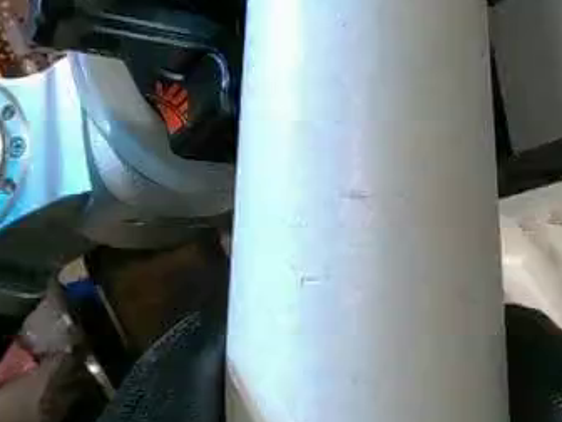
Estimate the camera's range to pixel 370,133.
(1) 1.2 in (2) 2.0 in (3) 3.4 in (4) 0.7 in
(3) 3.4 in
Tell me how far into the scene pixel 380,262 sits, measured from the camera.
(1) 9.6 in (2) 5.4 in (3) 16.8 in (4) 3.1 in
(4) 3.1 in
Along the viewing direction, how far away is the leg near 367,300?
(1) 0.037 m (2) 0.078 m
(2) 0.078 m
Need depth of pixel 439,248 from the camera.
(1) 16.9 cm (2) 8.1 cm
(2) 8.1 cm
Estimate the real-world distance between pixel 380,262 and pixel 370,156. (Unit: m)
0.014 m
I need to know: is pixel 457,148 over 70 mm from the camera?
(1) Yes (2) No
(1) Yes
